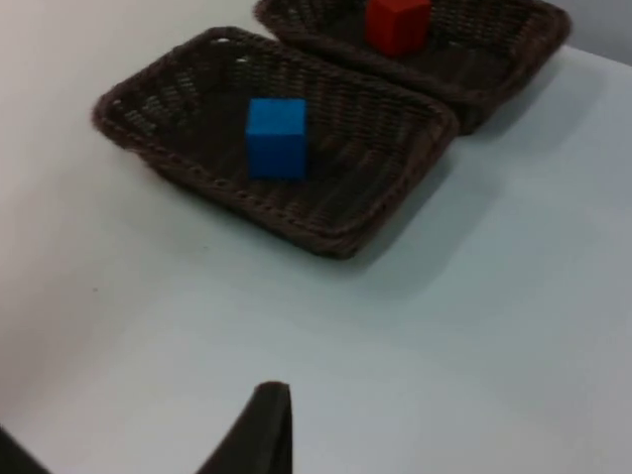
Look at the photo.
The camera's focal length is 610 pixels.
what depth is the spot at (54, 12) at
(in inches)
31.4 inches
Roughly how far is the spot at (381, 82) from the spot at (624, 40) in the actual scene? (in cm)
32.4 centimetres
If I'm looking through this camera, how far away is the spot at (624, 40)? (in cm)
69.8 centimetres
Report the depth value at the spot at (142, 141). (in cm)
52.0 centimetres
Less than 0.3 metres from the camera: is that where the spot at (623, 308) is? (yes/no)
no
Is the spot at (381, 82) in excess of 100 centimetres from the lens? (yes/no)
no
